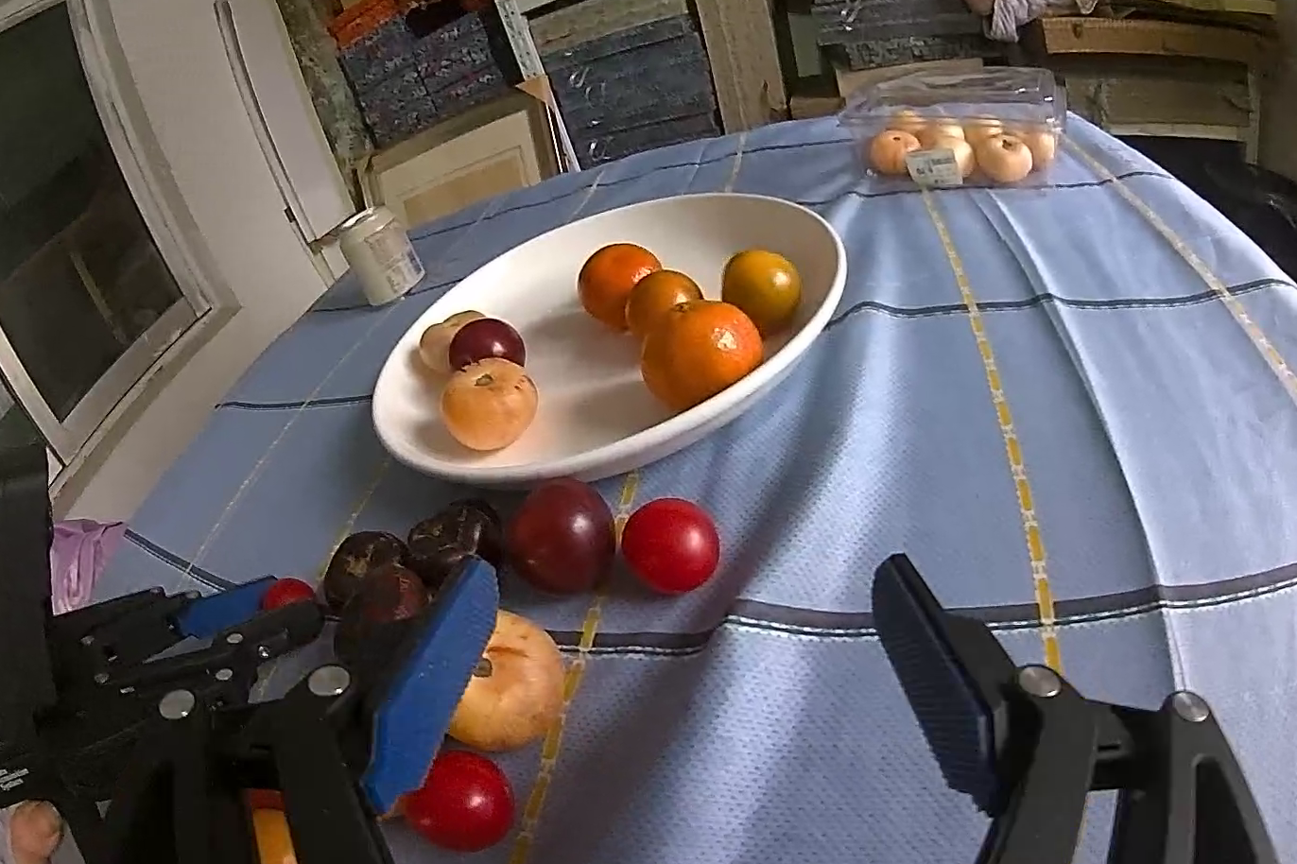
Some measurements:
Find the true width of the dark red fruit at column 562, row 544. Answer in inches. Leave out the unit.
1.4
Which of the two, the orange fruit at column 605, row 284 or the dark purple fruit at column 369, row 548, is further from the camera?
orange fruit
